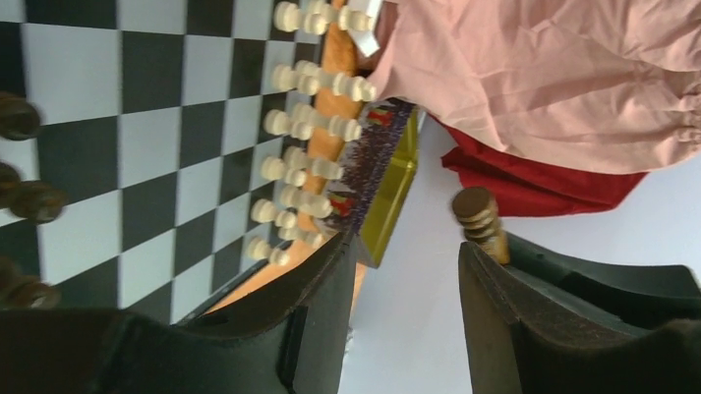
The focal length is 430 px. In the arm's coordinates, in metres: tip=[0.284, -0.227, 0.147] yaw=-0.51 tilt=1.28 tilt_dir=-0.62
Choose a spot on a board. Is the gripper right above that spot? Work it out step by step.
Board: pixel (141, 46)
Going straight down, the gripper lands at: (121, 160)
Offset right in the image ≈ 0.034 m
Offset up in the image ≈ 0.031 m
Image right, in the arm's axes = (cos(yaw), sin(yaw)) = (cos(-0.51), sin(-0.51)) = (0.873, -0.488)
Image up, in the arm's axes = (-sin(yaw), cos(yaw)) = (0.488, 0.873)
Move = offset right · image right + offset up · image up = 0.034 · (0.873, -0.488) + 0.031 · (0.488, 0.873) = (0.045, 0.010) m
New position = tip + move = (0.284, -0.227) + (0.045, 0.010) = (0.329, -0.217) m
Length of the move = √(0.045² + 0.010²) = 0.046 m
Lined up (within 0.02 m)? 0.046 ≥ 0.02, so no
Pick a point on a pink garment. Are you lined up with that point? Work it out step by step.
Pink garment: pixel (569, 53)
Going straight down, the gripper lands at: (121, 160)
Offset right in the image ≈ 0.389 m
Offset up in the image ≈ -0.187 m, ignoring height (the point only appears above the landing spot because of the viewpoint)
Image right, in the arm's axes = (cos(yaw), sin(yaw)) = (cos(-0.51), sin(-0.51)) = (0.873, -0.488)
Image up, in the arm's axes = (-sin(yaw), cos(yaw)) = (0.488, 0.873)
Move = offset right · image right + offset up · image up = 0.389 · (0.873, -0.488) + (-0.187) · (0.488, 0.873) = (0.248, -0.353) m
New position = tip + move = (0.284, -0.227) + (0.248, -0.353) = (0.532, -0.580) m
Length of the move = √(0.248² + (-0.353)²) = 0.431 m
Lined up (within 0.02 m)? 0.431 ≥ 0.02, so no
